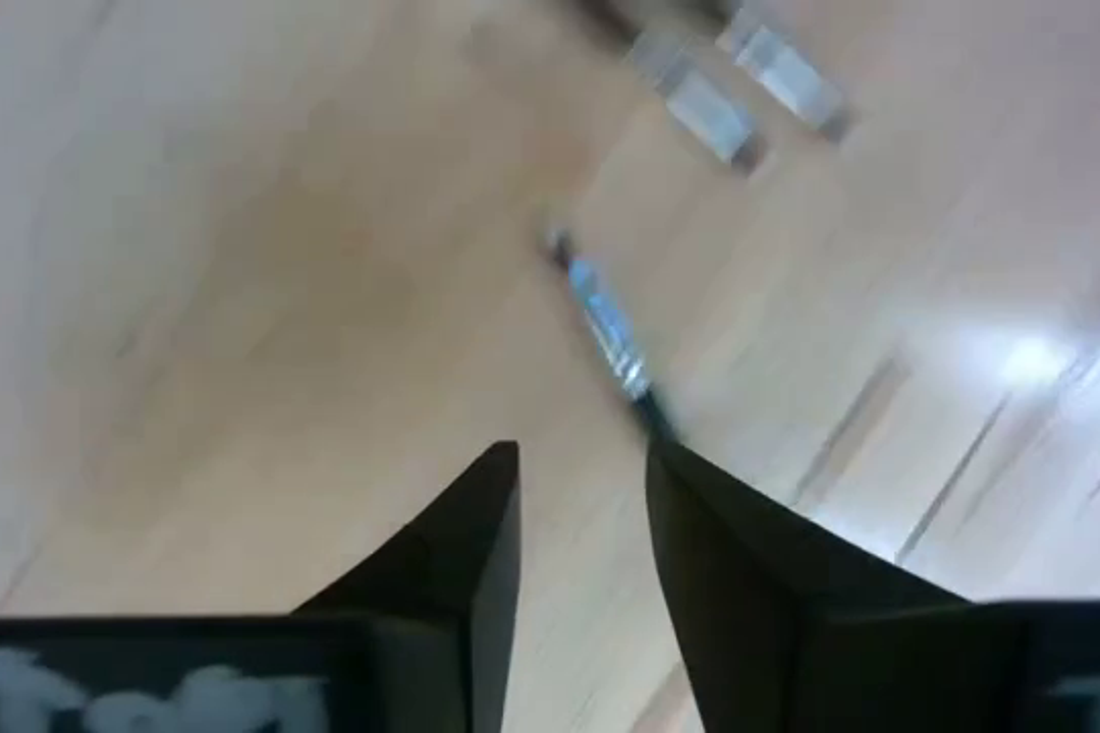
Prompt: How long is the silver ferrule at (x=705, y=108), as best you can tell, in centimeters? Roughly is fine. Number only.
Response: 3

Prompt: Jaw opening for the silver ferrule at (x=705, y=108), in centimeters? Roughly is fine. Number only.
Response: 1

